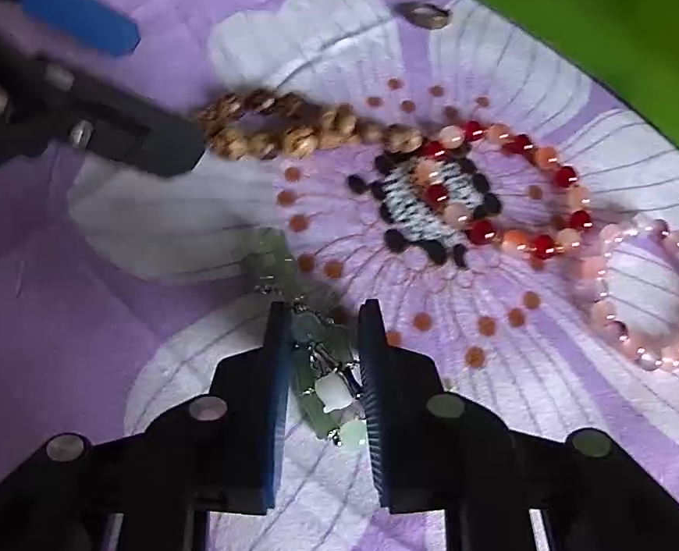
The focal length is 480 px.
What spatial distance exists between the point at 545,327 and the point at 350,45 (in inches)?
5.53

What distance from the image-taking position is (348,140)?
165 millimetres

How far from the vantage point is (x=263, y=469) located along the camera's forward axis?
6.9cm

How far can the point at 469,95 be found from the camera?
178 millimetres

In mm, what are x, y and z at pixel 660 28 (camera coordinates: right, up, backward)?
(128, 90, -138)

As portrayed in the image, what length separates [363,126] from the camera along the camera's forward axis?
0.166m

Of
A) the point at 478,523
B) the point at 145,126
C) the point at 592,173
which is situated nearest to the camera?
the point at 478,523

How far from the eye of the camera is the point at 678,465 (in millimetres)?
113

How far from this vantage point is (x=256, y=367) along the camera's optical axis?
0.091m

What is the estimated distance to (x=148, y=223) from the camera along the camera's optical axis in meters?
0.151

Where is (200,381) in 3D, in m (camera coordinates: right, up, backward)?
(-0.038, -0.031, -0.129)

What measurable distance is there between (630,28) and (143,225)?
0.202 metres

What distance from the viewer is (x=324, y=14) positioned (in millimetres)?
203

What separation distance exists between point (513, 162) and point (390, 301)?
7.2 centimetres

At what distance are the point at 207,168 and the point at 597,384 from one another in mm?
146

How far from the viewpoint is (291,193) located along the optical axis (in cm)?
15.7

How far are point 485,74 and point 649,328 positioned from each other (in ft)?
0.401

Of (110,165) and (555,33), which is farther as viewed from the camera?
(555,33)

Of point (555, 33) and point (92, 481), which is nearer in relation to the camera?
point (92, 481)

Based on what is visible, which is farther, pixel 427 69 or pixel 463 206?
pixel 427 69

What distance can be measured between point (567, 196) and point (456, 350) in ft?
0.236

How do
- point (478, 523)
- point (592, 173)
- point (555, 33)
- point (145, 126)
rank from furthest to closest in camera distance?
point (555, 33) > point (592, 173) > point (145, 126) > point (478, 523)

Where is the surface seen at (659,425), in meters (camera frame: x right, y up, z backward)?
(0.097, -0.051, -0.119)
